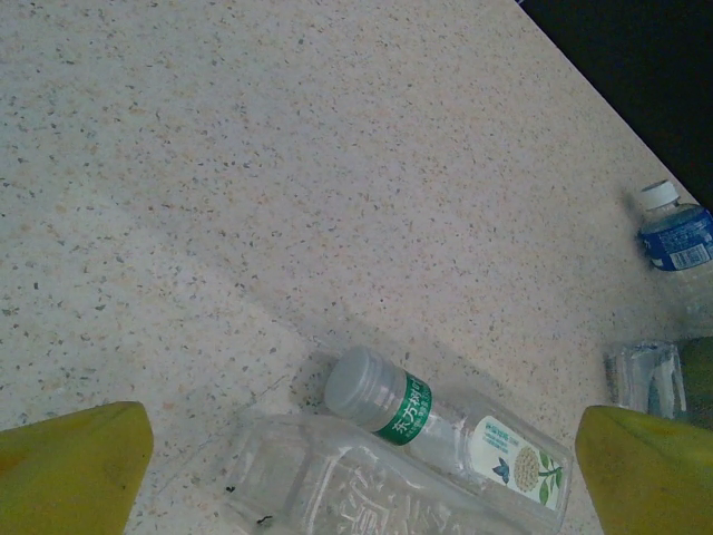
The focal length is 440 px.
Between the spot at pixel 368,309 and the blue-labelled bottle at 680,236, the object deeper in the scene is the blue-labelled bottle at 680,236.
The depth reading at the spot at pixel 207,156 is 25.7 centimeters.
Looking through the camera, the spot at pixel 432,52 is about 37.6 centimeters away.
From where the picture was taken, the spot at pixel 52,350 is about 20.0 centimeters away.
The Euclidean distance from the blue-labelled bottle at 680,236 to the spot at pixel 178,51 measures 48.2 centimeters.
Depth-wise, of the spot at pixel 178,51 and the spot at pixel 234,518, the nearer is the spot at pixel 234,518.
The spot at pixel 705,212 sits 43.5 centimeters from the camera.
